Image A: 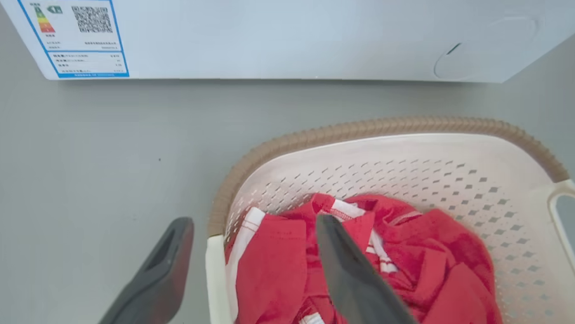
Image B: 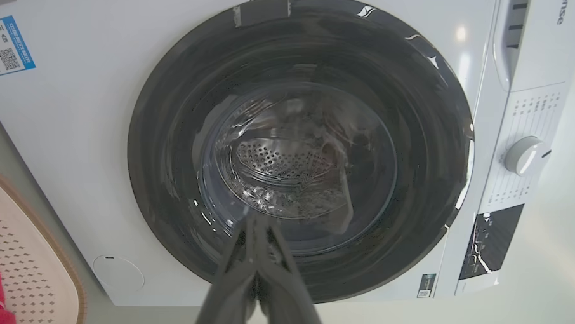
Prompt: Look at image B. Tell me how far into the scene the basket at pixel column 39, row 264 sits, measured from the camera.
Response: From the look of it, the basket at pixel column 39, row 264 is 43.8 cm from the camera.

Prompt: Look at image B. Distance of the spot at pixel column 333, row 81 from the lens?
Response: The z-distance from the camera to the spot at pixel column 333, row 81 is 46.9 cm.

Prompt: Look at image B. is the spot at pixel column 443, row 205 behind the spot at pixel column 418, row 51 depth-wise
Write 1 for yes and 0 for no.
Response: 1

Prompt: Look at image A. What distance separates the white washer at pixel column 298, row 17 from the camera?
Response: Looking through the camera, the white washer at pixel column 298, row 17 is about 34.5 cm away.

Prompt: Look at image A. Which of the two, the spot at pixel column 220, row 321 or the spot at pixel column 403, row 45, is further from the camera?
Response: Of the spot at pixel column 220, row 321 and the spot at pixel column 403, row 45, the more distant from the viewpoint is the spot at pixel column 403, row 45.

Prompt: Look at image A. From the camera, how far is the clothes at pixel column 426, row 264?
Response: The camera's distance to the clothes at pixel column 426, row 264 comes out to 30.0 cm.

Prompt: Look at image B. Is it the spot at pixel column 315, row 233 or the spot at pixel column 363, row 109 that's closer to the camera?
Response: Comparing the spot at pixel column 315, row 233 and the spot at pixel column 363, row 109, the smaller distance from the camera belongs to the spot at pixel column 363, row 109.

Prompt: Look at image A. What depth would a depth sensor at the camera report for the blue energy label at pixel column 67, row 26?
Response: Along the camera's viewing axis, the blue energy label at pixel column 67, row 26 is 28.6 cm out.

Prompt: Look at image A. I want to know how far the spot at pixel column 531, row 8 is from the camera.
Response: From the look of it, the spot at pixel column 531, row 8 is 39.4 cm from the camera.

